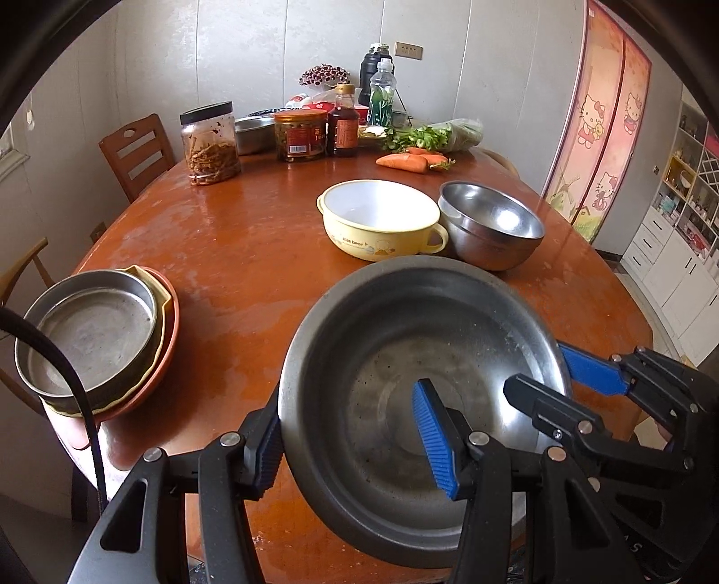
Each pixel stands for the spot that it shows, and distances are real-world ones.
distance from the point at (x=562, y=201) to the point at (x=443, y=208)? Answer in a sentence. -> In the real scene, the point at (x=562, y=201) and the point at (x=443, y=208) are separated by 74.9 in, point to point.
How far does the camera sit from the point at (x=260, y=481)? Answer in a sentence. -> The range from the camera to the point at (x=260, y=481) is 2.6 in.
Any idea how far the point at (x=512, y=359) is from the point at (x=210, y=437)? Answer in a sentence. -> The vector from the point at (x=512, y=359) to the point at (x=210, y=437) has a length of 7.4 in.
